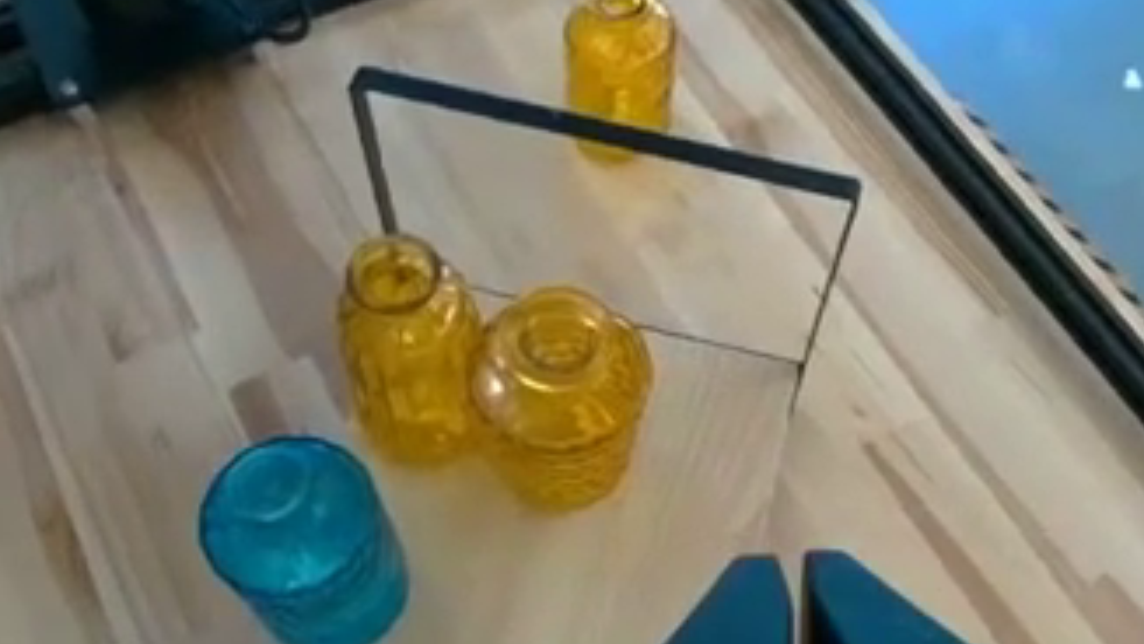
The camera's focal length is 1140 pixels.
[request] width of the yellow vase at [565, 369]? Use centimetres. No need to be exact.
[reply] 7 centimetres.
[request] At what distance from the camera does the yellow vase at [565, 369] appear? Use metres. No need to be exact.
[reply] 0.43 metres.
